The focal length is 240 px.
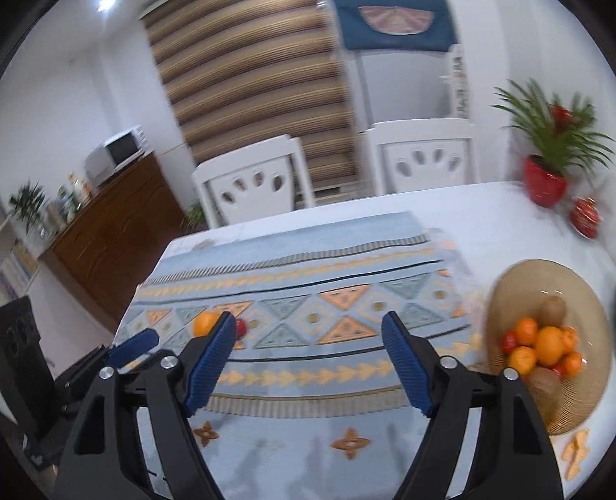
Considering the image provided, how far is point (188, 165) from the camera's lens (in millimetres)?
1725

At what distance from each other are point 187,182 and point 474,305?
84.21 inches

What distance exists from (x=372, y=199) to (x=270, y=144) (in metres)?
0.343

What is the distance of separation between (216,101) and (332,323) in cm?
176.6

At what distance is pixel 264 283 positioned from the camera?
429mm

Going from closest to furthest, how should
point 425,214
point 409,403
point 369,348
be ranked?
point 409,403, point 369,348, point 425,214

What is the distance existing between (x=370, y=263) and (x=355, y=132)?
37.60 inches

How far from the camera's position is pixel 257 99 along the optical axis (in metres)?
1.414

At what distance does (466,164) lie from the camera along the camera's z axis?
0.584 m

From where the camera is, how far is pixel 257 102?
1.430 metres

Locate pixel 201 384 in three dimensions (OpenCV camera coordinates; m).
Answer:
(-0.039, 0.047, 0.071)

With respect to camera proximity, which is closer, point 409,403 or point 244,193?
point 409,403

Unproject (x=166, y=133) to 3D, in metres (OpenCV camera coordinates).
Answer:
(-1.152, -0.985, 1.504)

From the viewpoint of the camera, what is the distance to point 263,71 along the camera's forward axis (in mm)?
1268

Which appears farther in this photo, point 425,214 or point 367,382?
point 425,214

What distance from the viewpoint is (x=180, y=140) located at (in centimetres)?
157.4

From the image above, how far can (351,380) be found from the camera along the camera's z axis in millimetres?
273

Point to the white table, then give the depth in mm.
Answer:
[501,215], 424 mm
